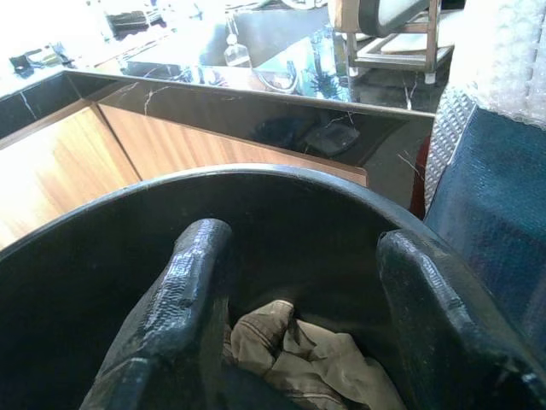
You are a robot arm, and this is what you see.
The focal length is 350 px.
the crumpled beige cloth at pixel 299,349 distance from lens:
259 millimetres.
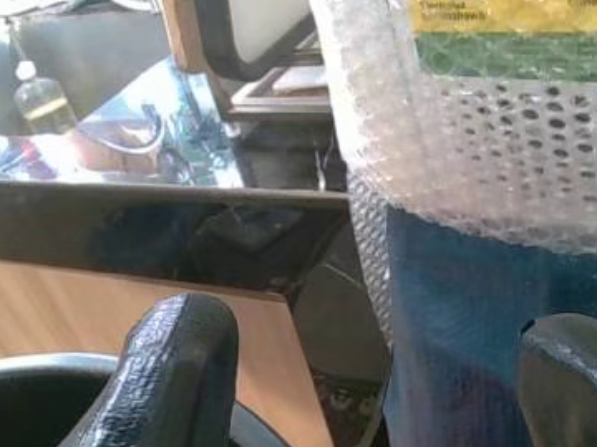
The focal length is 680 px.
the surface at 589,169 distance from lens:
198 millimetres.
